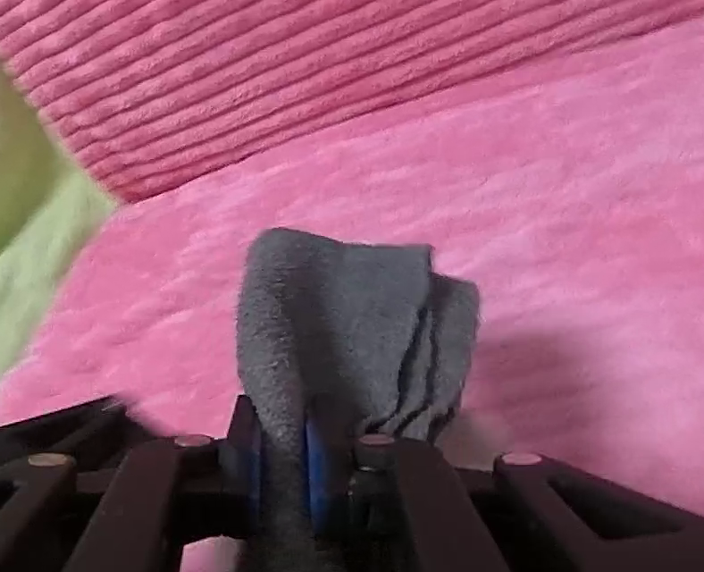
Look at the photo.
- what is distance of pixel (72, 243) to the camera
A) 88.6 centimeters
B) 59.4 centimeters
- B)
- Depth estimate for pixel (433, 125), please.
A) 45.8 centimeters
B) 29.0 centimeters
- A)
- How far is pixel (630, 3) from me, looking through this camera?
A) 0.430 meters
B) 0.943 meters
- A)
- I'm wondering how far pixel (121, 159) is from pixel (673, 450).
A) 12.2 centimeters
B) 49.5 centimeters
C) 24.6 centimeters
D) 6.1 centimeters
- B)
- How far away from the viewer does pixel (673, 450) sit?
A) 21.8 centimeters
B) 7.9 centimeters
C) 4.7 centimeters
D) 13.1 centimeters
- A)
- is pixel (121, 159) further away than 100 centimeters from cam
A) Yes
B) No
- B)
